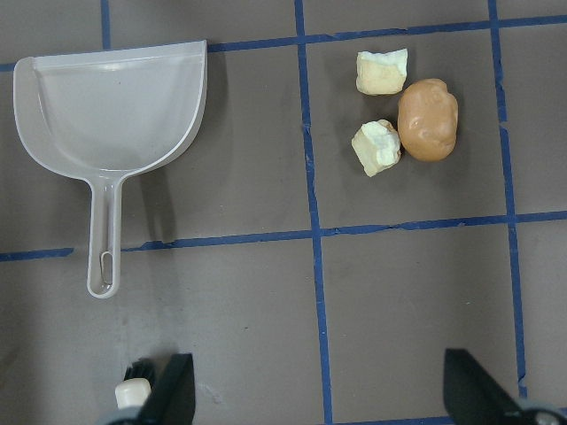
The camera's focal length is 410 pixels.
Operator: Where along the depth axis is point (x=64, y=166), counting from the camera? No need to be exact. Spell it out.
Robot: forty-eight centimetres
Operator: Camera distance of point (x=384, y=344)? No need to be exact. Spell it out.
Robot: fifty centimetres
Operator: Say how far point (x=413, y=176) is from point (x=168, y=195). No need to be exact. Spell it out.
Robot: thirty centimetres
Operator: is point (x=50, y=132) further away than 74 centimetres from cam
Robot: no
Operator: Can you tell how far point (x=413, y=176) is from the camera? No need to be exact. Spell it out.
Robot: fifty centimetres
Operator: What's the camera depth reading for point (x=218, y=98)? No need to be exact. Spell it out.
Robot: fifty-one centimetres
